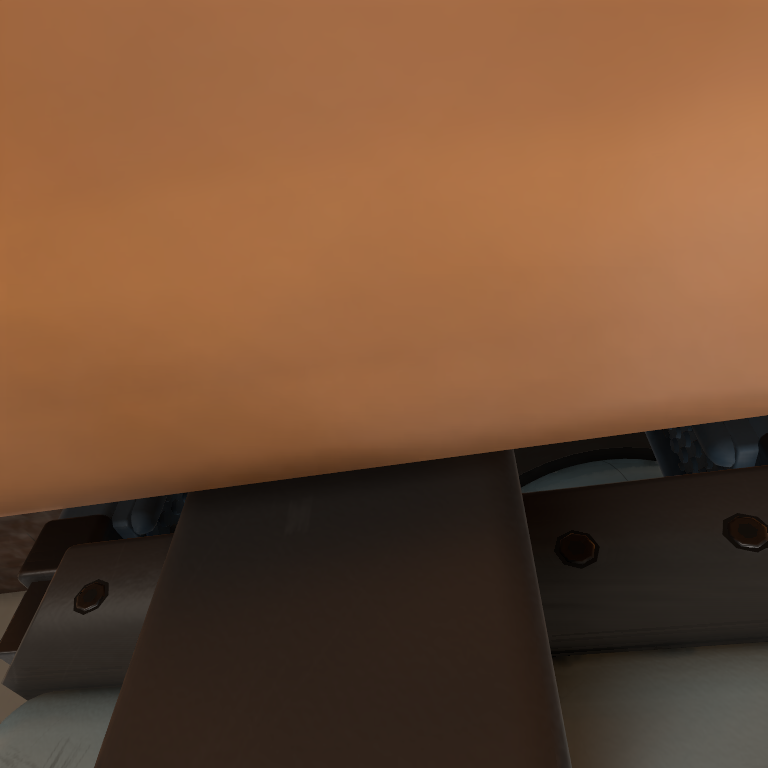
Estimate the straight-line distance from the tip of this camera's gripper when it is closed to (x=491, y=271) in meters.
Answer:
0.13

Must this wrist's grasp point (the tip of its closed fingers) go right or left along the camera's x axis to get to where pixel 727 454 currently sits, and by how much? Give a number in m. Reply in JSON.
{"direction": "right", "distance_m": 0.041}

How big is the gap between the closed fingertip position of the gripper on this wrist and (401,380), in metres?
0.12

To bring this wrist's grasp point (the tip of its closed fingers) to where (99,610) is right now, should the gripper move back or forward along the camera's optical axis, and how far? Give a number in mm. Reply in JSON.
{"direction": "back", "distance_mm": 82}

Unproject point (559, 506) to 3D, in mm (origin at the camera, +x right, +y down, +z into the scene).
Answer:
(21, 15, 71)

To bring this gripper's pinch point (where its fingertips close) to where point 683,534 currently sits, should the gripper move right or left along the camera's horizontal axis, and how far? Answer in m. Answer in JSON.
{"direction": "right", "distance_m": 0.024}

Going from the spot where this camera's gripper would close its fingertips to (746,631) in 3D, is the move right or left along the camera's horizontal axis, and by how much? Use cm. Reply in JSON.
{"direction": "right", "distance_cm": 2.6}

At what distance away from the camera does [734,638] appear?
0.189ft

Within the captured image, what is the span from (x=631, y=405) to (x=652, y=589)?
33 millimetres

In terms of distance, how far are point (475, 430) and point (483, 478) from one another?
0.01 metres

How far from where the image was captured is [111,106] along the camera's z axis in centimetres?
2.4

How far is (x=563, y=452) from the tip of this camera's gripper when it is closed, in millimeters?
735

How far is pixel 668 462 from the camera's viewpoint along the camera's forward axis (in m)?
0.11

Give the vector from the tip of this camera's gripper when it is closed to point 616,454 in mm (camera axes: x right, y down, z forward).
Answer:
(319, 122, 678)

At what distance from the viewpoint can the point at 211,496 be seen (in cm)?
5.5

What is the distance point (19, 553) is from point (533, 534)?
170.6 cm

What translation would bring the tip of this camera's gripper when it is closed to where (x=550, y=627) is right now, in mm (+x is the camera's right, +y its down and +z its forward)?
(9, 48, -96)

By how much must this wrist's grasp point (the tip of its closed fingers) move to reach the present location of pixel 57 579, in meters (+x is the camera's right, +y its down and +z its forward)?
(-0.053, 0.050, -0.076)
